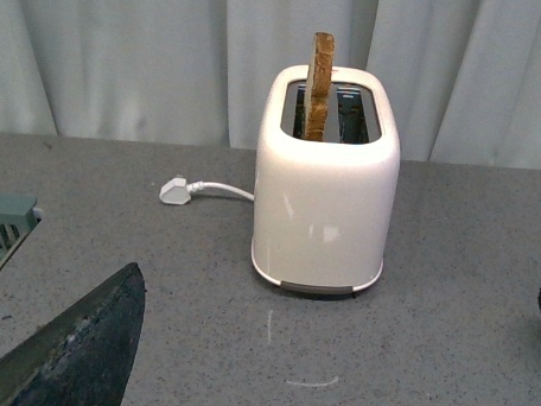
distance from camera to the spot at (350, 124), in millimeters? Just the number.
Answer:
524
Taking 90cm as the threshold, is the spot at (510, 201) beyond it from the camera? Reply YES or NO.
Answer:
NO
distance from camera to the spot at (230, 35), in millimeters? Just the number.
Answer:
634
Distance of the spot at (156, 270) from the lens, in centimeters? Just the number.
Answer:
50.6
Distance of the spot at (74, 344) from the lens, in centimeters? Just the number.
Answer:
7.5
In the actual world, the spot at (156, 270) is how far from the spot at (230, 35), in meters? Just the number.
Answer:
0.329
